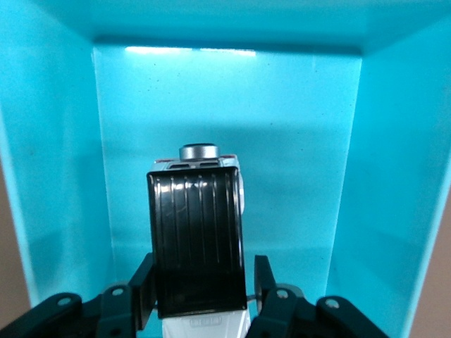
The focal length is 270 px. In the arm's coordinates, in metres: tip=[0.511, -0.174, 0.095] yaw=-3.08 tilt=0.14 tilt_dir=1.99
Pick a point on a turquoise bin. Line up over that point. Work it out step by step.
Turquoise bin: pixel (326, 93)
Spot straight below the gripper: (209, 269)
Error right in the image ≈ 0.102 m
Error up in the image ≈ 0.104 m
Image right, in the arm's axes = (cos(yaw), sin(yaw)) = (cos(-3.08), sin(-3.08)) = (-0.998, -0.062)
Image up, in the arm's axes = (-sin(yaw), cos(yaw)) = (0.062, -0.998)
Move = error right · image right + error up · image up = 0.102 · (-0.998, -0.062) + 0.104 · (0.062, -0.998) = (-0.095, -0.110) m
Goal = tip + move = (0.511, -0.174) + (-0.095, -0.110) = (0.416, -0.284) m
Distance to move = √((-0.095)² + (-0.110)²) = 0.145 m
Lined up before moving (within 0.02 m)? 0.145 ≥ 0.02, so no
